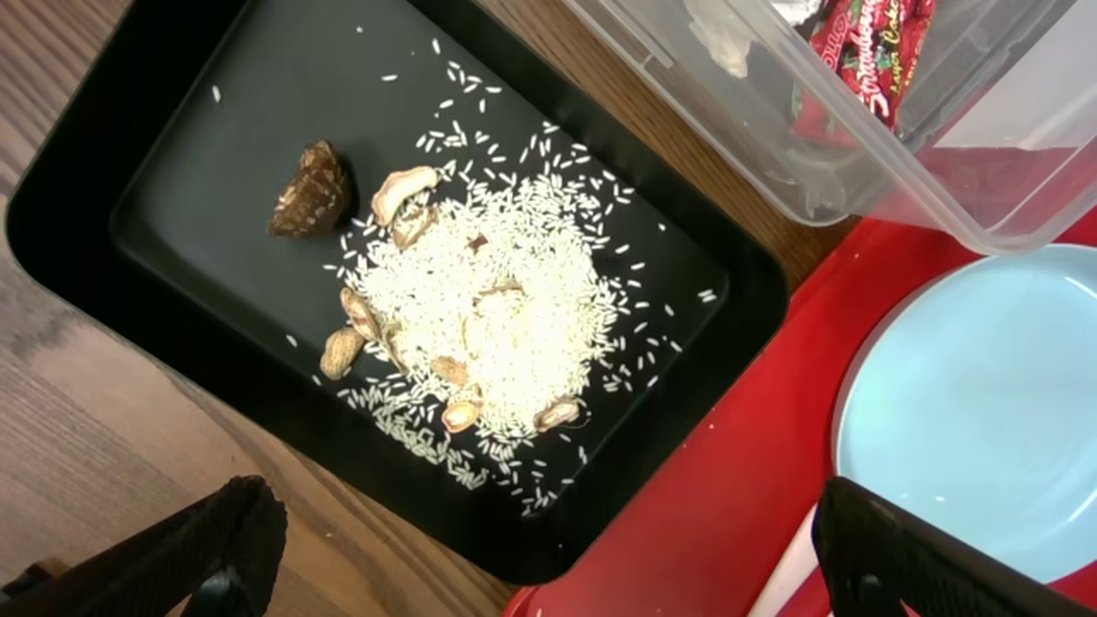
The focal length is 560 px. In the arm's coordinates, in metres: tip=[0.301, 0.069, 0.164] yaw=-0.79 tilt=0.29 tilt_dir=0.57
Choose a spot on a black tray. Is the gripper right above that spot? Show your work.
Black tray: at (161, 170)
Going straight down, the gripper lands at: (524, 319)
Error right in the picture ≈ -0.161 m
Error up in the picture ≈ 0.066 m
Picture right, in the arm's axes = (cos(yaw), sin(yaw)) = (cos(-0.79), sin(-0.79)) = (0.704, -0.710)
Picture up, in the arm's axes = (-sin(yaw), cos(yaw)) = (0.710, 0.704)
Move = error right × picture right + error up × picture up = -0.161 × (0.704, -0.710) + 0.066 × (0.710, 0.704) = (-0.066, 0.161) m
Target = tip + move = (0.301, 0.069) + (-0.066, 0.161) = (0.235, 0.230) m
Length of the move = √((-0.066)² + 0.161²) = 0.174 m
Lined up (within 0.02 m)? 0.174 ≥ 0.02, so no
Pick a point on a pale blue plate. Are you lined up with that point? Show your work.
Pale blue plate: at (965, 436)
Going straight down, the gripper lands at: (524, 319)
Error right in the picture ≈ 0.234 m
Error up in the picture ≈ -0.063 m
Picture right, in the arm's axes = (cos(yaw), sin(yaw)) = (cos(-0.79), sin(-0.79)) = (0.704, -0.710)
Picture up, in the arm's axes = (-sin(yaw), cos(yaw)) = (0.710, 0.704)
Move = error right × picture right + error up × picture up = 0.234 × (0.704, -0.710) + (-0.063) × (0.710, 0.704) = (0.120, -0.210) m
Target = tip + move = (0.301, 0.069) + (0.120, -0.210) = (0.421, -0.141) m
Length of the move = √(0.120² + (-0.210)²) = 0.242 m
Lined up (within 0.02 m)? 0.242 ≥ 0.02, so no
